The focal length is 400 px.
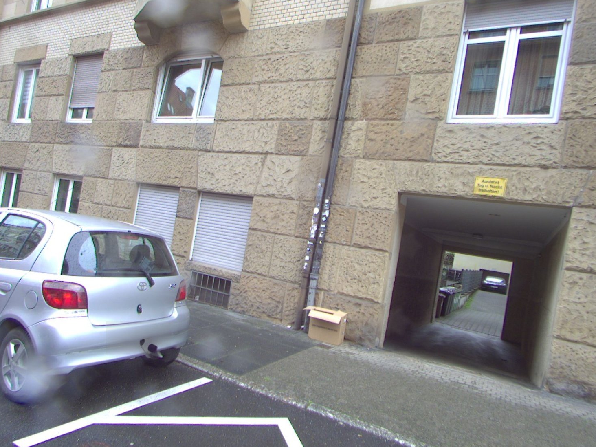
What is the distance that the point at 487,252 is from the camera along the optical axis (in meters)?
14.1

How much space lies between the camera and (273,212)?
7.26 m

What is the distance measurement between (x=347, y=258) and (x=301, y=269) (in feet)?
2.78

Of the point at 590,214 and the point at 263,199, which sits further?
the point at 263,199

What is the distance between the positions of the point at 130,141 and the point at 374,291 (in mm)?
6570

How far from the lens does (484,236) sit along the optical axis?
34.8 ft

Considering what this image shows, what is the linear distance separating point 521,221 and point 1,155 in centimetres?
1410

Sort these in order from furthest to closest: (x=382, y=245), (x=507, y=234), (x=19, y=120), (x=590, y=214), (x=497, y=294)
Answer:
(x=497, y=294), (x=19, y=120), (x=507, y=234), (x=382, y=245), (x=590, y=214)

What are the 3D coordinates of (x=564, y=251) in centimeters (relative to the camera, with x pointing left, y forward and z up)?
(-370, 581, -38)

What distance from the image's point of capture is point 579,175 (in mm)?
5298

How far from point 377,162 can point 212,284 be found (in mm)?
3973

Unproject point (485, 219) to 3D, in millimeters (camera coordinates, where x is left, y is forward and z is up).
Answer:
(-3489, 7732, 67)

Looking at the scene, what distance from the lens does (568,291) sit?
17.1 ft

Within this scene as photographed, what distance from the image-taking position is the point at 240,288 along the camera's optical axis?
7.41 metres

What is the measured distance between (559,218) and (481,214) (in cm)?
122

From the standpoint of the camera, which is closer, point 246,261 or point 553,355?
point 553,355

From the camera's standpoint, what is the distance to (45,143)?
432 inches

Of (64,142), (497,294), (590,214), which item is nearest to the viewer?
(590,214)

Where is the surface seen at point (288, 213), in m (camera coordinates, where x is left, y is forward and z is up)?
(0.17, 7.13, 0.16)

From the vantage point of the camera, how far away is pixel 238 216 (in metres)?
7.78

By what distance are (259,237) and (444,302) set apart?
38.8 ft

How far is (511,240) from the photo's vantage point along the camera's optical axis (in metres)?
10.4

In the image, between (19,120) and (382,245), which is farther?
(19,120)
